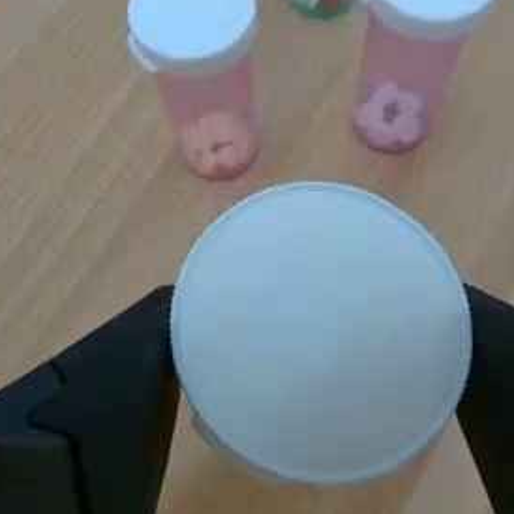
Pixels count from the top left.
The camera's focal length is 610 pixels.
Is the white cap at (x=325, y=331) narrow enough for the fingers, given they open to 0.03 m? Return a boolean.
false
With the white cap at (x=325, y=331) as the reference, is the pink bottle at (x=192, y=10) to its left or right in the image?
left
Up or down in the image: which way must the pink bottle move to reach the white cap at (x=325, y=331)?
down
